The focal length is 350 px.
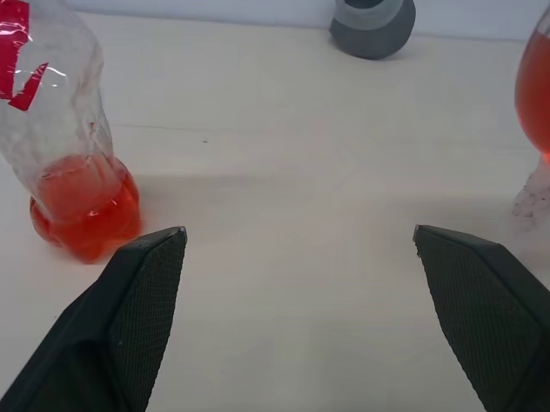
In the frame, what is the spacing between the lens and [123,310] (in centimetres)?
6.3

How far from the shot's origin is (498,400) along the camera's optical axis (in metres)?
0.07

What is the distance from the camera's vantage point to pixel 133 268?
0.07 m

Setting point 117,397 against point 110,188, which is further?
point 110,188

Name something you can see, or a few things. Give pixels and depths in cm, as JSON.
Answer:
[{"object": "little drink", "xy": [84, 203], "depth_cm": 19.3}]

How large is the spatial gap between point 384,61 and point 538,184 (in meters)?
0.39

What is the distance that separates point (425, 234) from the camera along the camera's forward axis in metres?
0.10

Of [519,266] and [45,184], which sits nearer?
[519,266]

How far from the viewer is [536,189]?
0.599ft

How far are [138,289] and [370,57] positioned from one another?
1.747 ft

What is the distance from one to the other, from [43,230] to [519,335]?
0.744 ft

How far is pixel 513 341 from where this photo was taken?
0.207ft

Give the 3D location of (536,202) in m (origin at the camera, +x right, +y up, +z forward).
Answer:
(0.145, 0.002, 0.189)

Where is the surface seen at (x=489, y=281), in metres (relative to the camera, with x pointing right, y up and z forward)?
(0.044, -0.015, 0.070)

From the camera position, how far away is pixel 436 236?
0.09 m

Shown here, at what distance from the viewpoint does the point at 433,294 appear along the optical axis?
92 mm

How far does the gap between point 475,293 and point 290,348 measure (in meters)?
0.11

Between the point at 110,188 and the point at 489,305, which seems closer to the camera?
the point at 489,305
